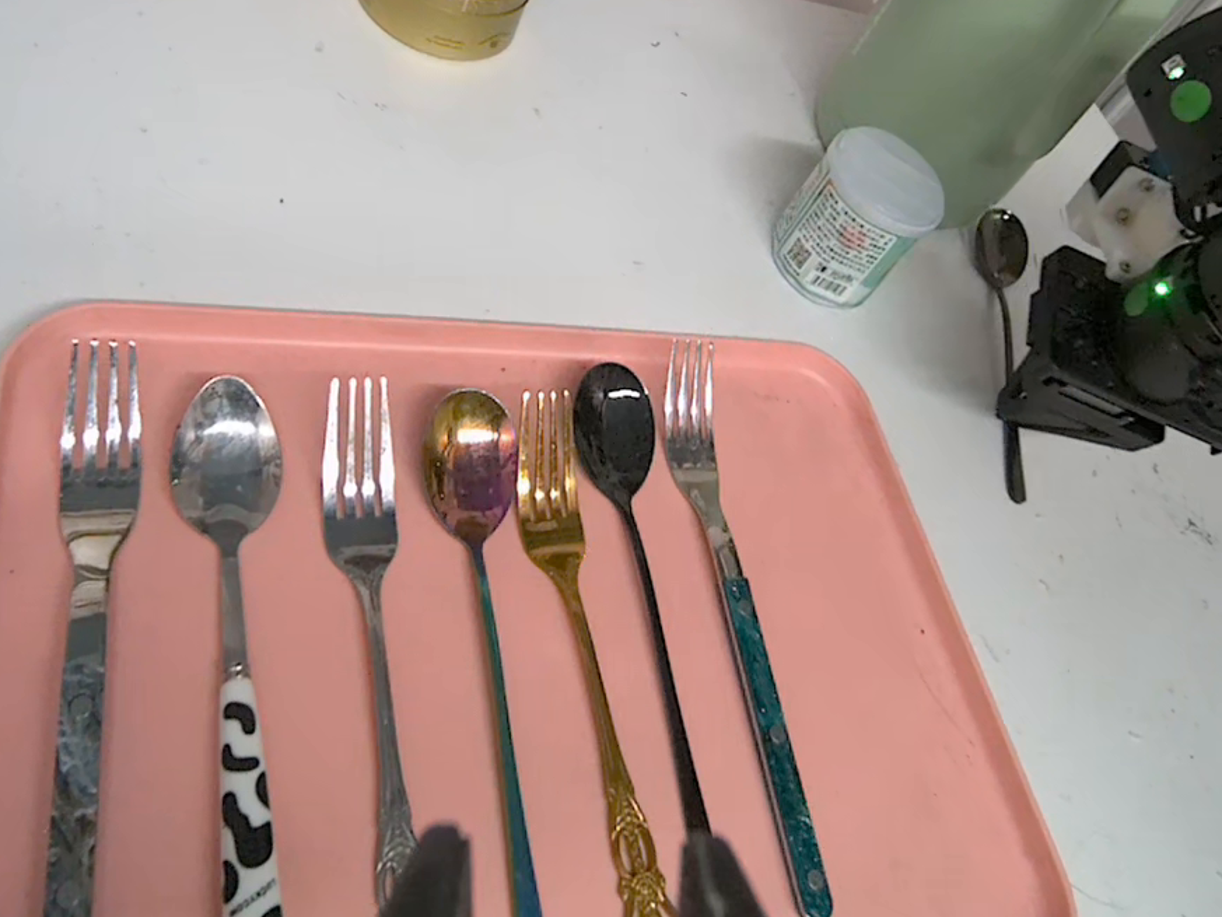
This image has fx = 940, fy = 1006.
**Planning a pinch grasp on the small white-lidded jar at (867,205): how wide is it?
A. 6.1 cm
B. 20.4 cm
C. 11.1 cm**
A. 6.1 cm

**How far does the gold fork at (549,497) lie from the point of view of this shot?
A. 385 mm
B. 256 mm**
A. 385 mm

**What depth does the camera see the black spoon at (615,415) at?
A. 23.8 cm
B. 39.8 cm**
B. 39.8 cm

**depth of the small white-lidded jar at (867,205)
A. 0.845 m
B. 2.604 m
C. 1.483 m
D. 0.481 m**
D. 0.481 m

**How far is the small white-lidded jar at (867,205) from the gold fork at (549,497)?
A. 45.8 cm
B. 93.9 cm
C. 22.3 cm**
C. 22.3 cm

